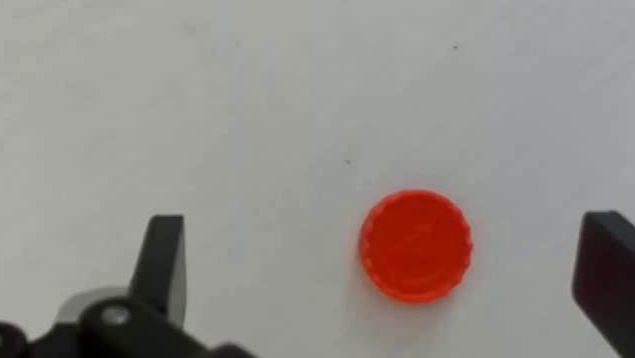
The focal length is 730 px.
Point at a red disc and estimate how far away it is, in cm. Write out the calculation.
Pixel: (414, 235)
Opposite edges: (405, 301), (425, 191)
Span in pixels = sqrt((425 - 405)^2 + (301 - 191)^2) = 112 px
True span ≈ 3.2 cm
Distance = focal length * true span / span in pixels = 730 * 3.2 / 112 = 20.9 cm
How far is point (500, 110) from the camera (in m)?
0.211
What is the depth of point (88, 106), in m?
0.197
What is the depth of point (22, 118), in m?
0.195
